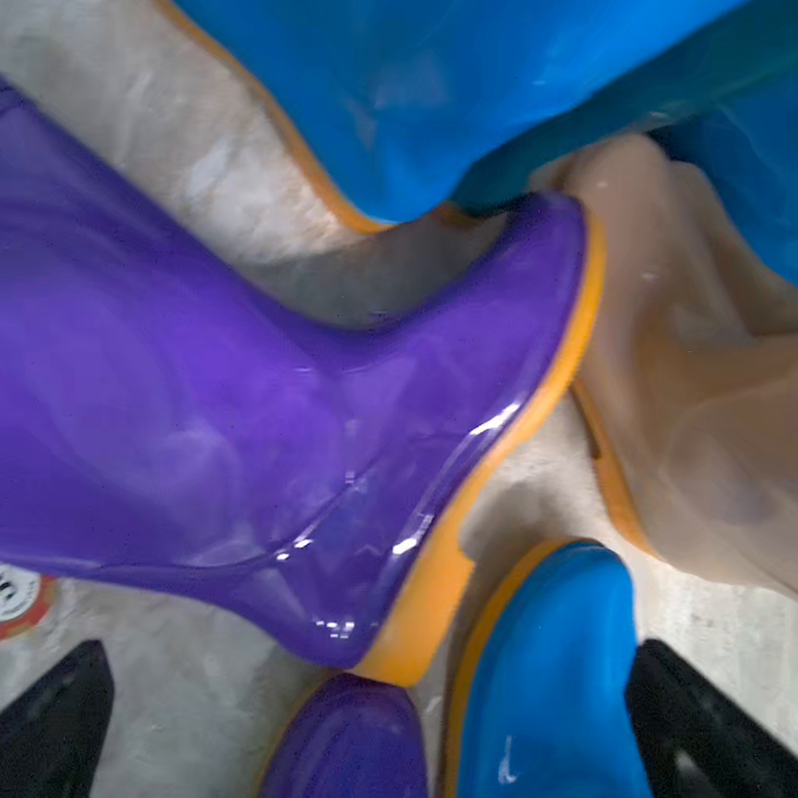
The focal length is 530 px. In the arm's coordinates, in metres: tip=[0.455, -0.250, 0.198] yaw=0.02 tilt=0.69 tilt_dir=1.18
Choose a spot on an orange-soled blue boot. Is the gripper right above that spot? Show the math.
Orange-soled blue boot: pixel (541, 744)
Where the gripper would land: (258, 520)
Error right in the image ≈ 0.126 m
Error up in the image ≈ -0.094 m
Image right, in the arm's axes = (cos(yaw), sin(yaw)) = (cos(0.02), sin(0.02)) = (1.000, 0.020)
Image up, in the arm's axes = (-sin(yaw), cos(yaw)) = (-0.020, 1.000)
Move = error right × image right + error up × image up = 0.126 × (1.000, 0.020) + (-0.094) × (-0.020, 1.000) = (0.128, -0.091) m
Goal = tip + move = (0.455, -0.250) + (0.128, -0.091) = (0.583, -0.341) m
Distance to move = √(0.128² + (-0.091)²) = 0.157 m
Lined up (within 0.02 m)? 0.157 ≥ 0.02, so no
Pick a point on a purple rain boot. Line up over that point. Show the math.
Purple rain boot: pixel (44, 393)
Where the gripper would land: (258, 520)
Error right in the image ≈ -0.090 m
Error up in the image ≈ 0.055 m
Image right, in the arm's axes = (cos(yaw), sin(yaw)) = (cos(0.02), sin(0.02)) = (1.000, 0.020)
Image up, in the arm's axes = (-sin(yaw), cos(yaw)) = (-0.020, 1.000)
Move = error right × image right + error up × image up = -0.090 × (1.000, 0.020) + 0.055 × (-0.020, 1.000) = (-0.091, 0.053) m
Goal = tip + move = (0.455, -0.250) + (-0.091, 0.053) = (0.364, -0.197) m
Distance to move = √((-0.091)² + 0.053²) = 0.105 m
Lined up before moving (within 0.02 m)? 0.105 ≥ 0.02, so no
